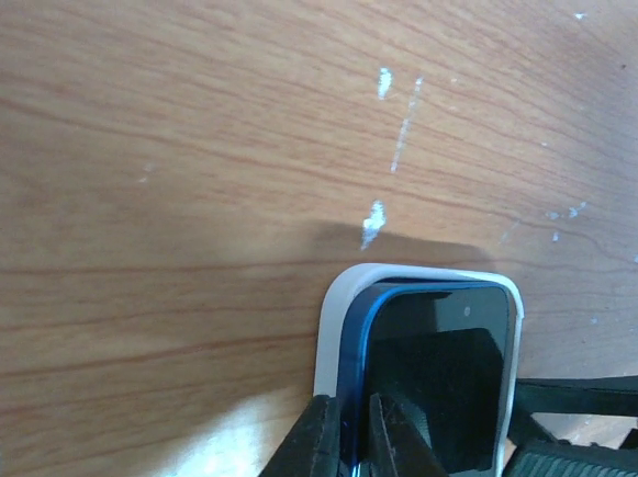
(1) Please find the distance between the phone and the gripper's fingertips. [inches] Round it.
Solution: 1 inch
